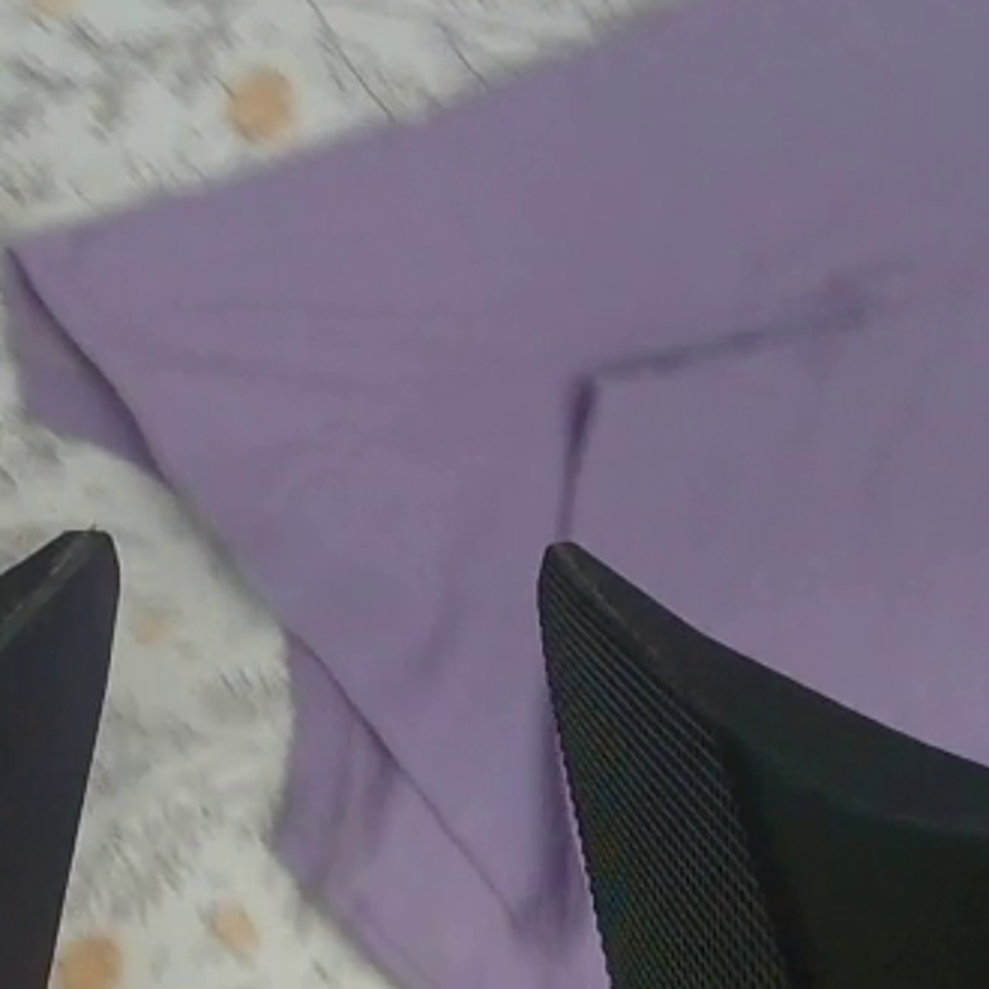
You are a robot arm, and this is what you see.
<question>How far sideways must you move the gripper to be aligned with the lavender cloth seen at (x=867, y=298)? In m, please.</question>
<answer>right: 0.178 metres</answer>
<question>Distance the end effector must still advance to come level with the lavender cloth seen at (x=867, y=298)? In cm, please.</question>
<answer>19.6 centimetres</answer>
